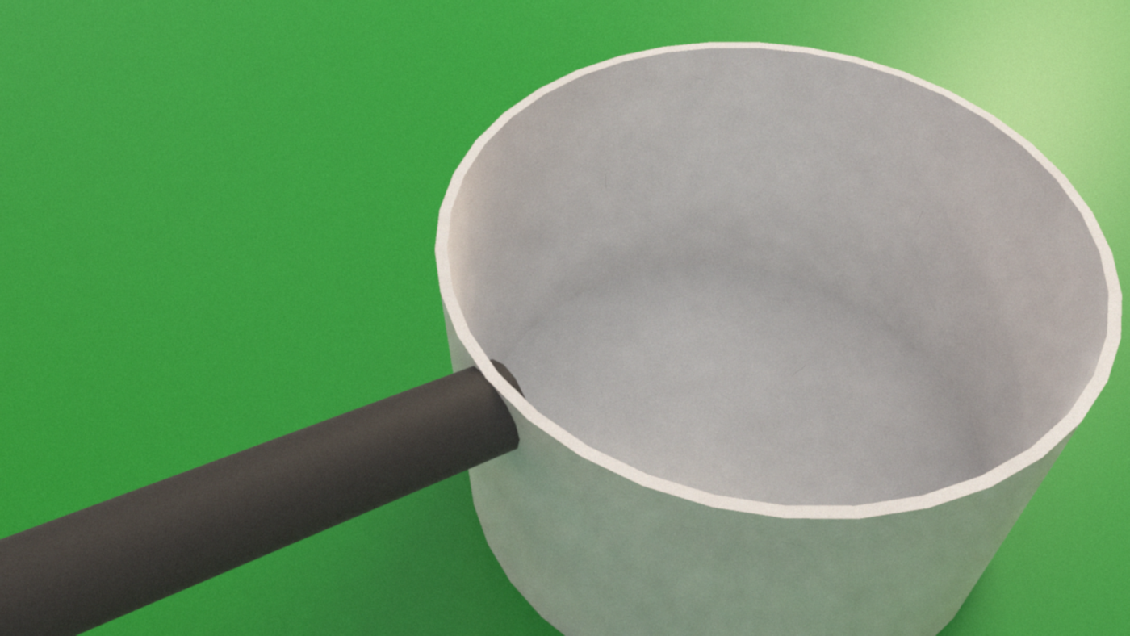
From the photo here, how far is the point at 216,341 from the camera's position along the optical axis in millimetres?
375

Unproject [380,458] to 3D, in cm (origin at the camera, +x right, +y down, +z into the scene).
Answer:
(-3.8, 2.9, 22.4)

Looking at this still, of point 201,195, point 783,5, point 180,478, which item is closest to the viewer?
point 180,478

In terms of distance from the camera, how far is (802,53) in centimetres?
32.9

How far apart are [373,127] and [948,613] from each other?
29.4 cm

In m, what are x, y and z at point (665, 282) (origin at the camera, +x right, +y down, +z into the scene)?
(0.036, -0.013, 0.389)

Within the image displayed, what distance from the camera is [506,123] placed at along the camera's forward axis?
12.00 inches

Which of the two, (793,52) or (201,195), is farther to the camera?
(201,195)

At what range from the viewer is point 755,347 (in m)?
0.369

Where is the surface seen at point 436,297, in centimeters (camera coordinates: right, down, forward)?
(-4.6, -0.7, 39.0)

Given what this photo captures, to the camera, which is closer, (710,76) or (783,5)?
(710,76)

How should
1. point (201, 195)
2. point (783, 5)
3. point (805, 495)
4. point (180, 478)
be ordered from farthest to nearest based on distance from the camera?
point (783, 5)
point (201, 195)
point (805, 495)
point (180, 478)

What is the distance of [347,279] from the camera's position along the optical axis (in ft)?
1.297

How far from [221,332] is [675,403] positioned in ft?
0.525

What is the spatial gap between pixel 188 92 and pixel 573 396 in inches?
9.44

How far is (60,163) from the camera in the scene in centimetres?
43.9

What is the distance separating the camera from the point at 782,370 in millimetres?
362

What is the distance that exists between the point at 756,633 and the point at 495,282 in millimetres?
134

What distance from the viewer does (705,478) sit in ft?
1.092

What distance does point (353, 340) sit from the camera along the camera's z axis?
376 millimetres

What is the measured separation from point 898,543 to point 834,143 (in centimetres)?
15.7

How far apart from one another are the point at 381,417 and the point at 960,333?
0.203 metres
